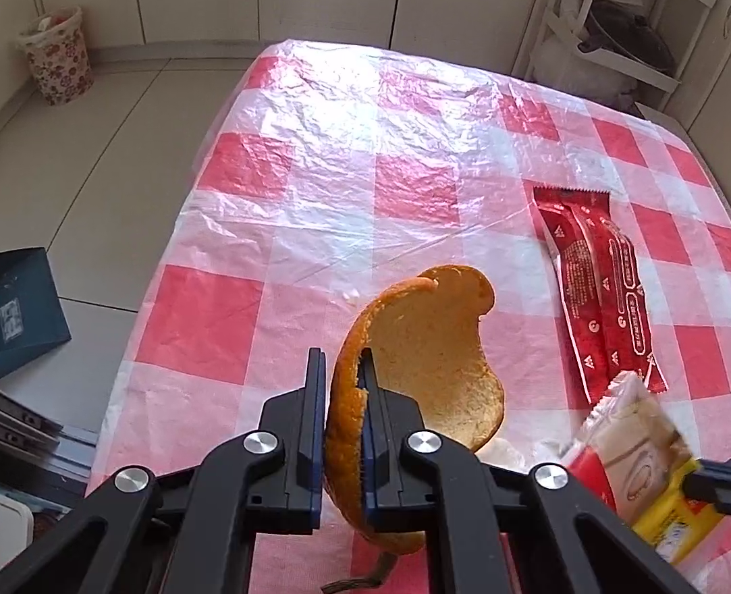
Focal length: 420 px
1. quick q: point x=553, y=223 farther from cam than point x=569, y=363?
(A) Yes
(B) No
A
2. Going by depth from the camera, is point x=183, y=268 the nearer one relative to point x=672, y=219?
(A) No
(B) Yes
B
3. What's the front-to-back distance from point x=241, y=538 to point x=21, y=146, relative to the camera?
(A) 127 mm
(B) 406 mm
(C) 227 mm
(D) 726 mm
D
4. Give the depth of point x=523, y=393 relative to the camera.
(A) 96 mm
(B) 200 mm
B
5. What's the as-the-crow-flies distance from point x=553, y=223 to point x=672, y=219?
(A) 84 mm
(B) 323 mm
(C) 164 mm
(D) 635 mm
C
